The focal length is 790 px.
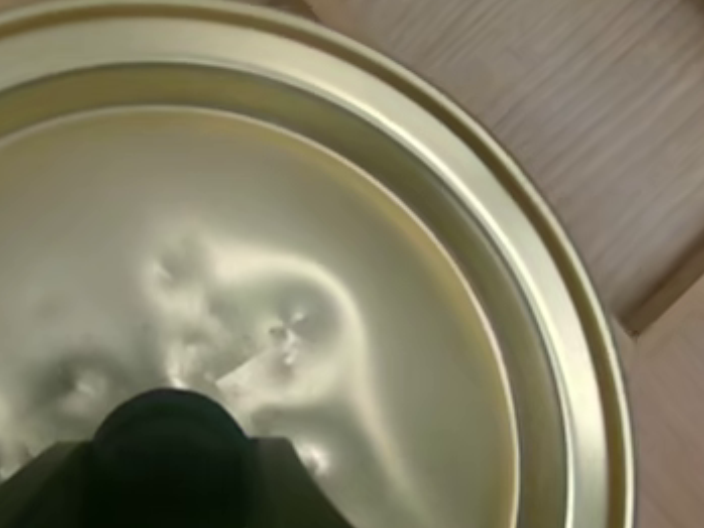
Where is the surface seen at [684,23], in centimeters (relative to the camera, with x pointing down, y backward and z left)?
(-7.9, -27.3, -10.8)

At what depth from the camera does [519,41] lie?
26.0 cm

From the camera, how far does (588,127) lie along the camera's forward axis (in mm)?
264

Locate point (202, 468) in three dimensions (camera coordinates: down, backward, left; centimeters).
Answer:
(3.1, -11.7, 2.3)

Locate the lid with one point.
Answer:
(111,321)

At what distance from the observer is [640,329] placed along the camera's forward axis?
25.2 centimetres

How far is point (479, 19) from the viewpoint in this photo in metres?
0.26

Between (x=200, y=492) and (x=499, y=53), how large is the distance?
18.7cm

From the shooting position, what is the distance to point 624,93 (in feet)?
0.88

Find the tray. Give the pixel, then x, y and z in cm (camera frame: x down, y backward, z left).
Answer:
(614, 57), at (-6.7, -26.7, -8.4)

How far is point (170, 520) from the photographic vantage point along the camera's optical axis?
11.6 cm

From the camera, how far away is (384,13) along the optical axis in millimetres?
250

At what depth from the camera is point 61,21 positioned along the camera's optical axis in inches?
5.66
